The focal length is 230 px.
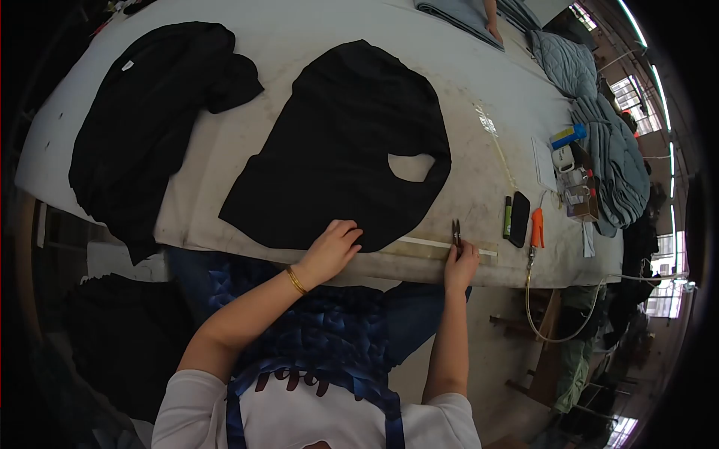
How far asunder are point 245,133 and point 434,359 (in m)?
0.62

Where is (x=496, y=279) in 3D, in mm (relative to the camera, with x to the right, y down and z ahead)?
(396, 140, 540)

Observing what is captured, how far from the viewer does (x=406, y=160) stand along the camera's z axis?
51.4cm

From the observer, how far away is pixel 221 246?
16.17 inches

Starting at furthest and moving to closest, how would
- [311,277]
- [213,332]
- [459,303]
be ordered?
1. [459,303]
2. [311,277]
3. [213,332]

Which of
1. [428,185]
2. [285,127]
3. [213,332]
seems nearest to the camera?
[213,332]

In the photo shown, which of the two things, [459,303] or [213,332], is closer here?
[213,332]

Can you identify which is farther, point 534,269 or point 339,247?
point 534,269

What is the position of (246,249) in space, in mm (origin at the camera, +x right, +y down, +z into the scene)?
(-215, 41, 424)

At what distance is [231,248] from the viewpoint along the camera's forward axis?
417 millimetres

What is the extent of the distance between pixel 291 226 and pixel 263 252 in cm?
7.8

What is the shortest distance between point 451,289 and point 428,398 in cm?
22.3

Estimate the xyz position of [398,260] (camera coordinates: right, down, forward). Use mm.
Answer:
(96, 68, 486)

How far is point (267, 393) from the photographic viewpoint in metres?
0.19

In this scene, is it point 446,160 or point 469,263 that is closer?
point 469,263

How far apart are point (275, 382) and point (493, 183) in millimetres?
684

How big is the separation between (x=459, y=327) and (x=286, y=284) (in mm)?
337

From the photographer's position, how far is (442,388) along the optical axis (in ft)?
1.05

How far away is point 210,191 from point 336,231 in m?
0.28

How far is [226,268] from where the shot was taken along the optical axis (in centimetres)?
47.3

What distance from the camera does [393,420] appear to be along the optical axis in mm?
185

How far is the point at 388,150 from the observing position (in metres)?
0.50

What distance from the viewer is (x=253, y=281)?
49.2 centimetres
